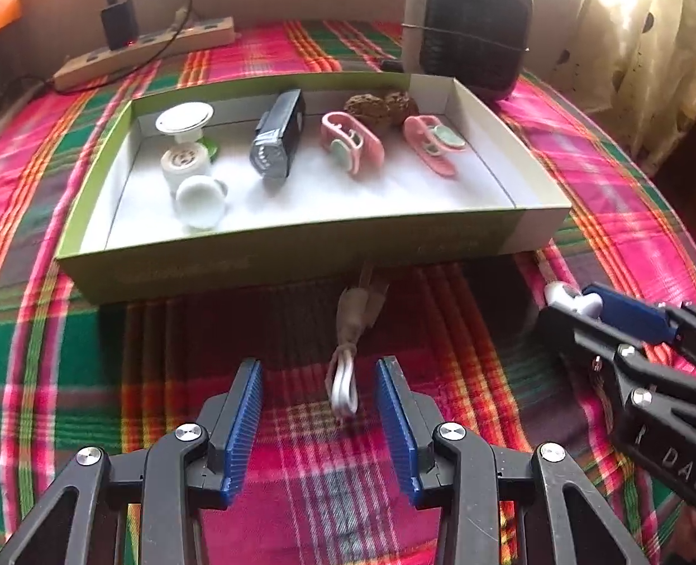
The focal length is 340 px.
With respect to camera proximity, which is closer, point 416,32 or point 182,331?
point 182,331

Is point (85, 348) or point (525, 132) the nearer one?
point (85, 348)

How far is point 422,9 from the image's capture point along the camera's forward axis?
218 mm

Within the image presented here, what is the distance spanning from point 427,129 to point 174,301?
0.570ft

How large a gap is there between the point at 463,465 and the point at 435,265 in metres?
0.108

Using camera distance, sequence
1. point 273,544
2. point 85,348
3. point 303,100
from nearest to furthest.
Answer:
point 273,544, point 85,348, point 303,100

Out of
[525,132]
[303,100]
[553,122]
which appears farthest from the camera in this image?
[553,122]

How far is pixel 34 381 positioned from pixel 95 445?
1.95 inches

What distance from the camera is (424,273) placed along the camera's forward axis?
160 mm

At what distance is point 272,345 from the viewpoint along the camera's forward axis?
0.434 feet

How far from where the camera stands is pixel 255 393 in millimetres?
106

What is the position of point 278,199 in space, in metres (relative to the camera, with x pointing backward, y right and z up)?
(-0.176, -0.036, 0.044)

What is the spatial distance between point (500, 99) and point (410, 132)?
152 millimetres

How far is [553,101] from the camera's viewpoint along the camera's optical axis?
1.119ft

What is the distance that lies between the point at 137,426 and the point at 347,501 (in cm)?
8.3

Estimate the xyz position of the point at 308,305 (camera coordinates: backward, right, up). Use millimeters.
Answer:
(-144, -16, -10)

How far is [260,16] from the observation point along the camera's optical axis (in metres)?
0.402

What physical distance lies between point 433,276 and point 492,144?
0.113 meters

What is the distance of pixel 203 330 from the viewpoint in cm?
13.2

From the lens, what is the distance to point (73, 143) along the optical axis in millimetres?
204

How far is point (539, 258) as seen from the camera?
0.175m

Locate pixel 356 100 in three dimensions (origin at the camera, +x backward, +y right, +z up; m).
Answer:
(-0.197, 0.007, 0.116)

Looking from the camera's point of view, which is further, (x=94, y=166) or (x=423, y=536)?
(x=94, y=166)
